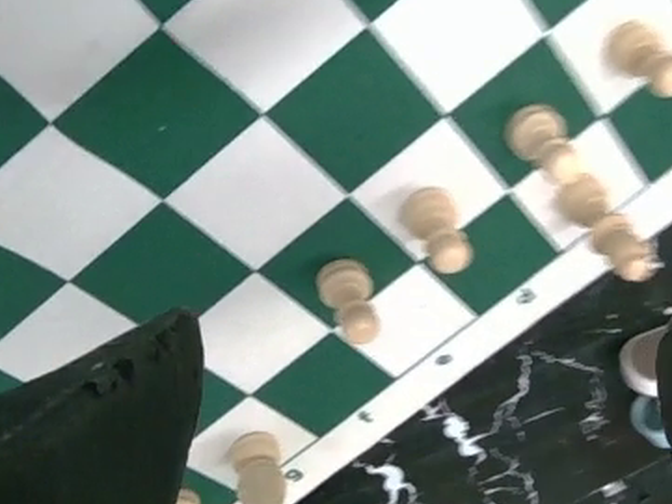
- distance from camera to the spot at <332, 344>? Tell me briefly.
- Around 27.4 cm.
- Looking at this photo, what's the depth of the spot at <21, 244>? Tell me briefly.
- Approximately 22.7 cm.
- I need to know which is nearer the camera, the spot at <624, 261> or the spot at <453, 400>. Tell me briefly.
- The spot at <624, 261> is in front.
- what is distance of the spot at <579, 359> to the camera
Tell me briefly.
- About 31.0 cm.
